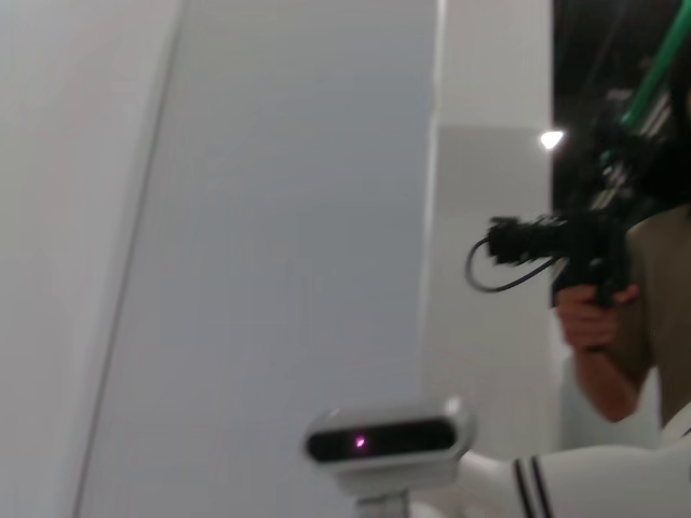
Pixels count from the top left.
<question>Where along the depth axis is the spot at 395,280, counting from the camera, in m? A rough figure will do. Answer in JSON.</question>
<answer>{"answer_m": 0.81}</answer>
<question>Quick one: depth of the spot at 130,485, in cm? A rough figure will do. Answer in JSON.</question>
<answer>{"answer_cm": 75}</answer>
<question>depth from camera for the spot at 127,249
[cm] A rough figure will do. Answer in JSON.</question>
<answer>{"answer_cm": 84}</answer>
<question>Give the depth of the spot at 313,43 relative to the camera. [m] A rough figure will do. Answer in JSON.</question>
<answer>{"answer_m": 0.93}</answer>
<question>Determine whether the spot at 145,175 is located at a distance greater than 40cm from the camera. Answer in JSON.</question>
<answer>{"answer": true}</answer>
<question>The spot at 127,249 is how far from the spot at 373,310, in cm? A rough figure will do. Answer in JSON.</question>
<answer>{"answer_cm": 32}</answer>
